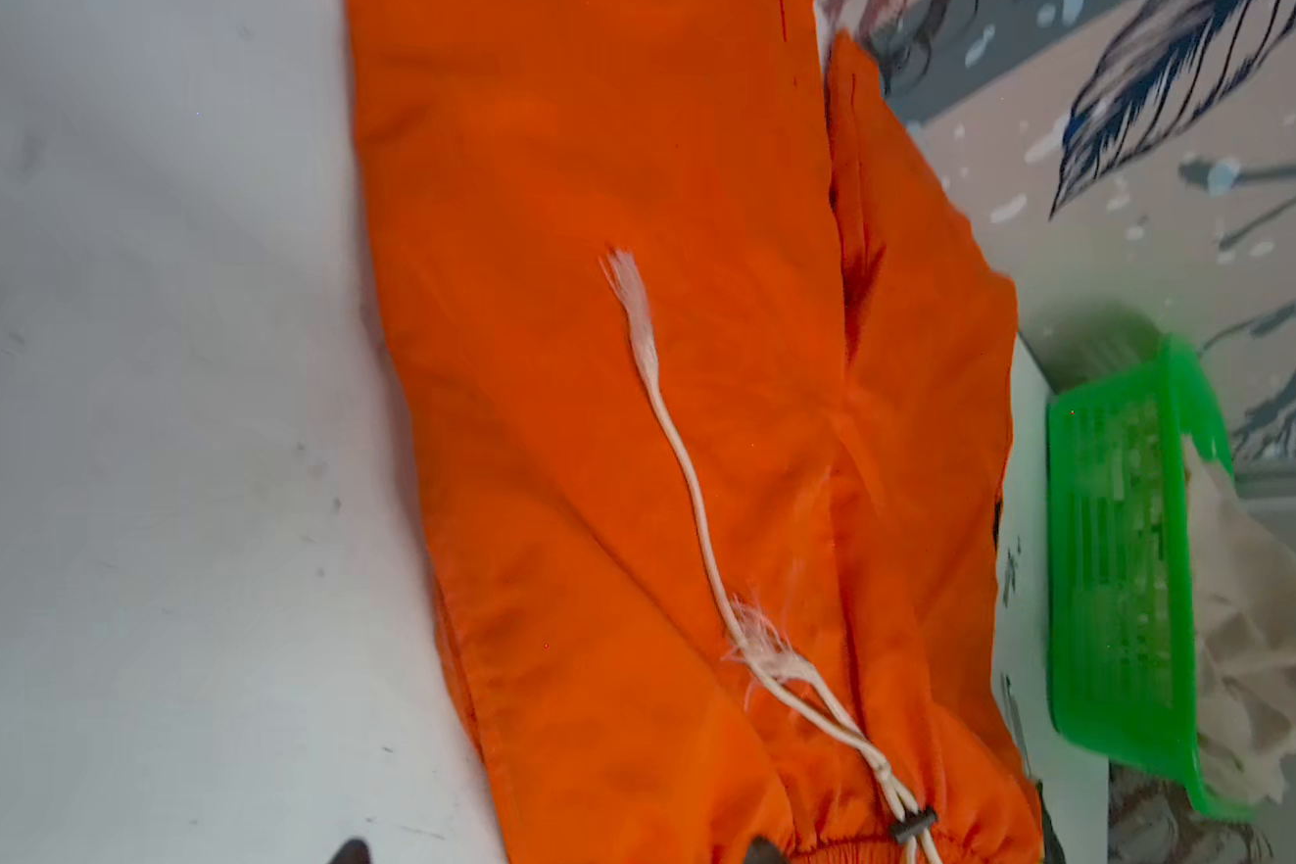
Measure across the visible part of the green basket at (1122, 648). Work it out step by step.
Physical size ~ 31.5 cm
Edges: (1129, 371), (1151, 773)
Apparent size = sqrt((1151 - 1129)**2 + (773 - 371)**2) = 403 px
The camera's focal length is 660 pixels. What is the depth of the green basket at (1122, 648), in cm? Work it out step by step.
Depth = focal length * physical size / apparent size = 660 * 31.5 / 403 = 51.6 cm
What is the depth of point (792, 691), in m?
0.31
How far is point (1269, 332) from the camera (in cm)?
59.3
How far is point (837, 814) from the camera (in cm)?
31.6
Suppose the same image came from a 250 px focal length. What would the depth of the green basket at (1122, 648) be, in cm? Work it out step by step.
Depth = focal length * physical size / apparent size = 250 * 31.5 / 403 = 19.5 cm
